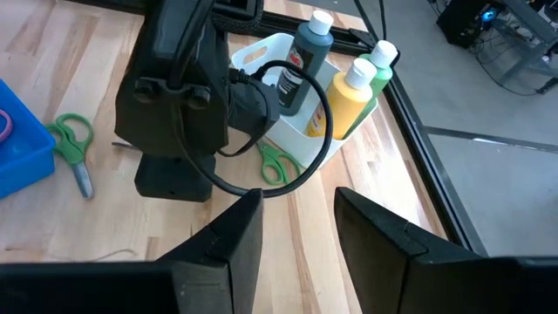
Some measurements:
**Which direction and how far sideways to align the fingertips with the dark grey bottle located at x=309, y=51?**
3.0 centimetres to the right

**What advance is still needed to bring the fingertips level with the white bin located at x=285, y=134?**
about 28.0 centimetres

**Along the approach direction, how far must the gripper still advance to reach the dark grey bottle located at x=309, y=51?**
about 29.4 centimetres

